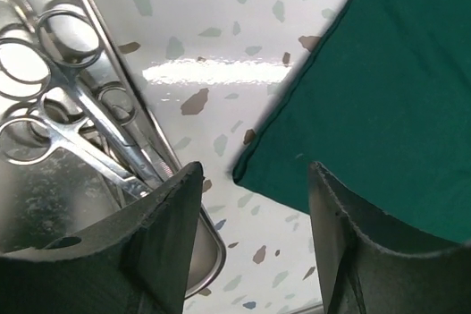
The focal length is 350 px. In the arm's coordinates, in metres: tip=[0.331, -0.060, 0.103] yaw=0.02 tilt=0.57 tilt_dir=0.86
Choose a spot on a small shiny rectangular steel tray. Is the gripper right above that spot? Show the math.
Small shiny rectangular steel tray: pixel (37, 203)
Going straight down, the gripper lands at: (204, 91)
Error right in the picture ≈ -0.104 m
Error up in the picture ≈ -0.054 m
Picture right, in the arm's axes = (cos(yaw), sin(yaw)) = (cos(0.02), sin(0.02)) = (1.000, 0.020)
Picture up, in the arm's axes = (-sin(yaw), cos(yaw)) = (-0.020, 1.000)
Move = error right × picture right + error up × picture up = -0.104 × (1.000, 0.020) + (-0.054) × (-0.020, 1.000) = (-0.103, -0.056) m
Target = tip + move = (0.331, -0.060) + (-0.103, -0.056) = (0.228, -0.116) m
Length of the move = √((-0.103)² + (-0.056)²) = 0.117 m
Lined up (within 0.02 m)? 0.117 ≥ 0.02, so no
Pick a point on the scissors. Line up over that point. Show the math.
Scissors: pixel (63, 77)
Going straight down, the gripper lands at: (204, 91)
Error right in the picture ≈ -0.075 m
Error up in the picture ≈ 0.021 m
Picture right, in the arm's axes = (cos(yaw), sin(yaw)) = (cos(0.02), sin(0.02)) = (1.000, 0.020)
Picture up, in the arm's axes = (-sin(yaw), cos(yaw)) = (-0.020, 1.000)
Move = error right × picture right + error up × picture up = -0.075 × (1.000, 0.020) + 0.021 × (-0.020, 1.000) = (-0.075, 0.019) m
Target = tip + move = (0.331, -0.060) + (-0.075, 0.019) = (0.256, -0.041) m
Length of the move = √((-0.075)² + 0.019²) = 0.077 m
Lined up before the move (within 0.02 m)? 0.077 ≥ 0.02, so no
